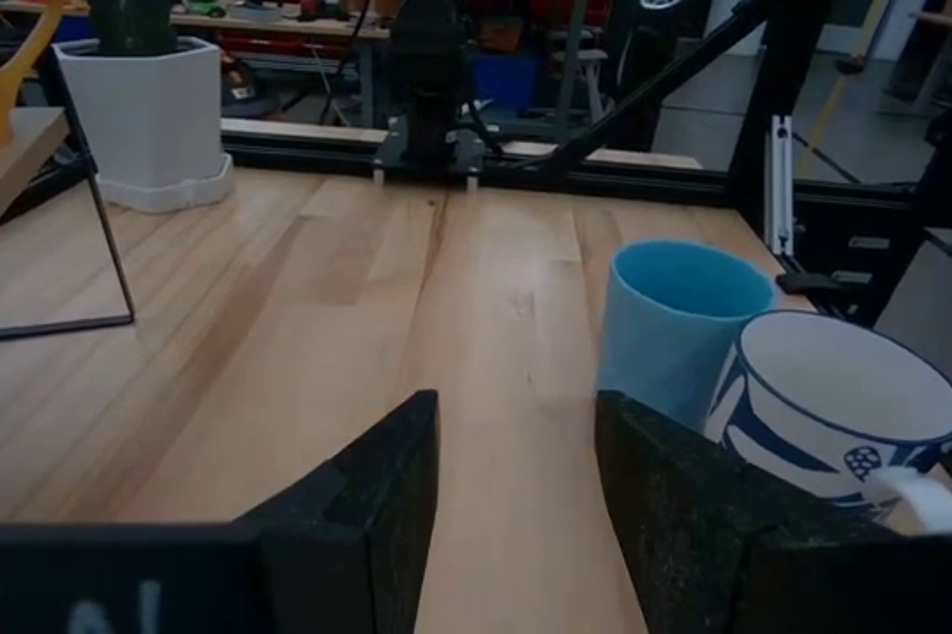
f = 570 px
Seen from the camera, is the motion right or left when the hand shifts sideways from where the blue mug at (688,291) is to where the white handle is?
right
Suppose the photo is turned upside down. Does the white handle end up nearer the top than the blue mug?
yes
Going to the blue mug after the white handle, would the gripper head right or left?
left
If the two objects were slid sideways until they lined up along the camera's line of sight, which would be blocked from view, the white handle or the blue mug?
the blue mug
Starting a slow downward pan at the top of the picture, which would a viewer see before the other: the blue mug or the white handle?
the blue mug
